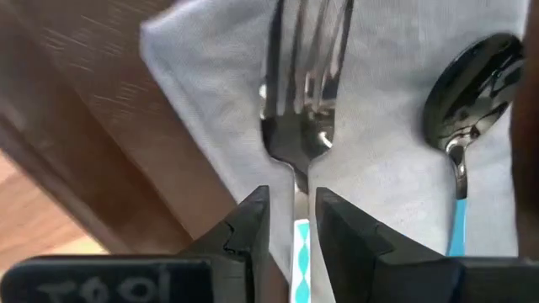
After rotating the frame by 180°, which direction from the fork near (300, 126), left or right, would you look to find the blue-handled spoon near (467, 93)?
Left

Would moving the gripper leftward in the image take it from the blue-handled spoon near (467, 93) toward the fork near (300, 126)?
Yes

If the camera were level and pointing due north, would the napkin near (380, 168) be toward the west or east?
East

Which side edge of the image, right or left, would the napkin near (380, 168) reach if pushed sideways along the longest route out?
Left

